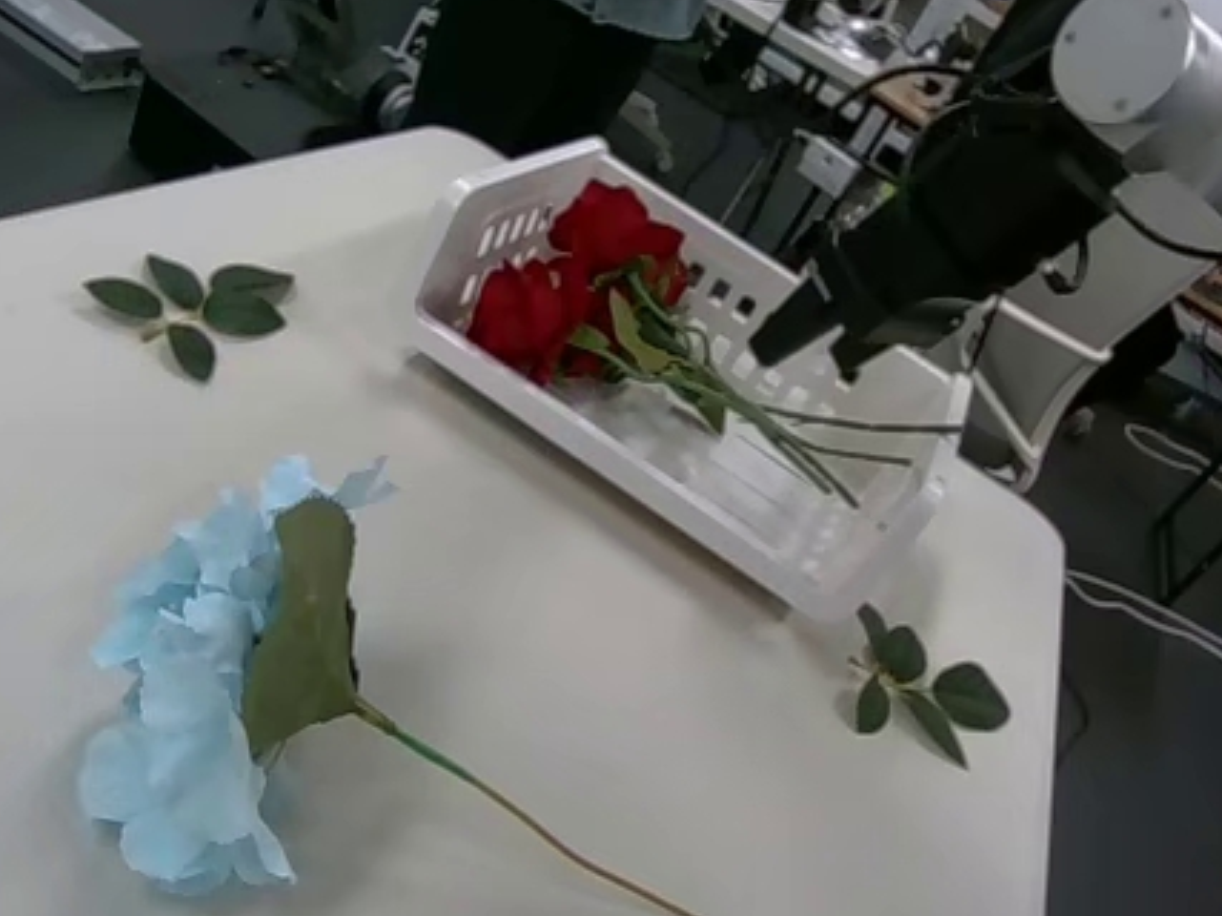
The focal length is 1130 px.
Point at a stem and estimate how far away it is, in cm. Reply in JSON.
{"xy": [373, 717], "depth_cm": 45.3}
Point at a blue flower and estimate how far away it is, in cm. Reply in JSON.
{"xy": [181, 780], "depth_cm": 36.9}
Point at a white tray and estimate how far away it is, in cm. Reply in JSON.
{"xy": [493, 213], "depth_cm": 77.8}
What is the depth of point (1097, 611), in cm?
265.4
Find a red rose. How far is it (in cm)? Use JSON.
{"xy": [602, 224], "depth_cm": 79.5}
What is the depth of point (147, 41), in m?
2.85
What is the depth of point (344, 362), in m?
0.73
